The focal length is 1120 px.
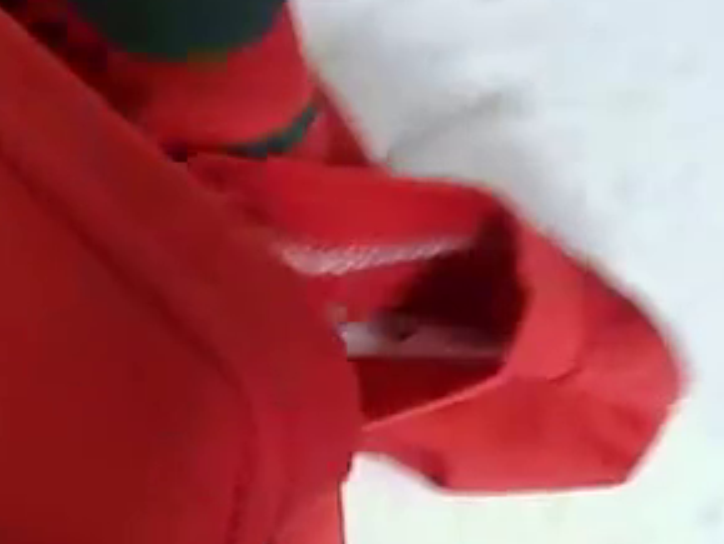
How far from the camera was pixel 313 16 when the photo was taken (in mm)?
224

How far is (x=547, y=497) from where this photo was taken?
0.233 m

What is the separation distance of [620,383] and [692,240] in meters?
0.046

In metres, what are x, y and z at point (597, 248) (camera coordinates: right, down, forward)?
(0.048, -0.004, 0.239)

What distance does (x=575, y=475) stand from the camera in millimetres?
213

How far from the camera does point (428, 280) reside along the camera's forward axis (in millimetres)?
204

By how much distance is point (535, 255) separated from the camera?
0.198 m

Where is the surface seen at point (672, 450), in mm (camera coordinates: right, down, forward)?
(65, 38, 242)

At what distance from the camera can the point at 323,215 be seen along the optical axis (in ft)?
0.637

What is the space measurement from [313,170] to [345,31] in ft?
0.145

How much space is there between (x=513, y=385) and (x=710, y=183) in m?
0.071

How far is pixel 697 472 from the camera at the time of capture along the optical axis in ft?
0.797

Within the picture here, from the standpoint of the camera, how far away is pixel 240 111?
18.6 cm

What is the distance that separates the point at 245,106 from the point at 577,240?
8.4cm

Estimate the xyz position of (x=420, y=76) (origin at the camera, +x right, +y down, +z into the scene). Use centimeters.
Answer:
(1.1, -3.8, 23.0)

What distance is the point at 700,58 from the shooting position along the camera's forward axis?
24.7 cm

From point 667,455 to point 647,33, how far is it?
0.087 metres
